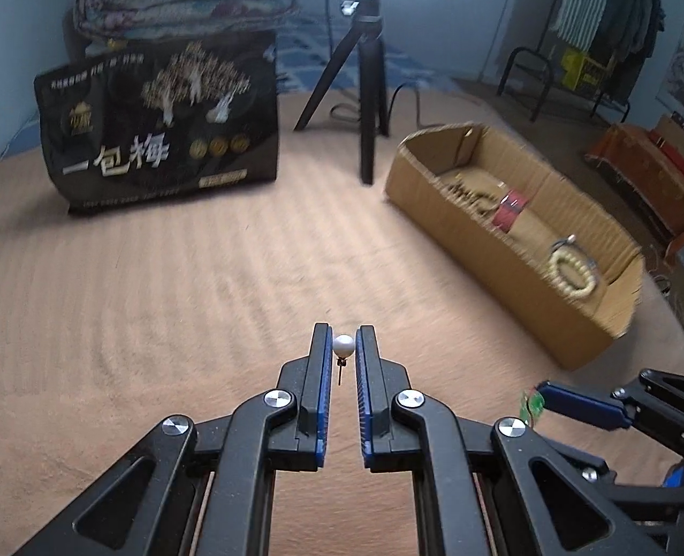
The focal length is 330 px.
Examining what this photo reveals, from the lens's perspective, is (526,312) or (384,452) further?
(526,312)

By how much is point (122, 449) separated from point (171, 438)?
5.86 inches

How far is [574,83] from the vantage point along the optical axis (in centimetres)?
144.0

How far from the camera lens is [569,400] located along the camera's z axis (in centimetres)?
13.3

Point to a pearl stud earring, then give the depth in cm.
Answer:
(343,345), 12.7 cm

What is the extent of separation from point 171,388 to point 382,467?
16.8 cm

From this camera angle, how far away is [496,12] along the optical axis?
1.38 meters

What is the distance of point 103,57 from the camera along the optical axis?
17.5 centimetres

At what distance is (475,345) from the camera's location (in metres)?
0.24

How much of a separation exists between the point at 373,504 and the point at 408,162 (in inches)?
10.38

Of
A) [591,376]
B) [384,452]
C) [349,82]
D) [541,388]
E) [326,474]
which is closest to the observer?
[384,452]

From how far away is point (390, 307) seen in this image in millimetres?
250

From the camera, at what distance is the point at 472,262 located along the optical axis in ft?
0.88

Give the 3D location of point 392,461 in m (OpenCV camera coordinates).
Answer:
(0.012, 0.046, 0.072)

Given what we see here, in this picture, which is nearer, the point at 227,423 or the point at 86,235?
the point at 227,423

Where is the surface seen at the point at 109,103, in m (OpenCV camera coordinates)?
(-0.204, -0.147, 0.205)

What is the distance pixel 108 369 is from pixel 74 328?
5.1 cm

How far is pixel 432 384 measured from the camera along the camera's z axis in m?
0.22
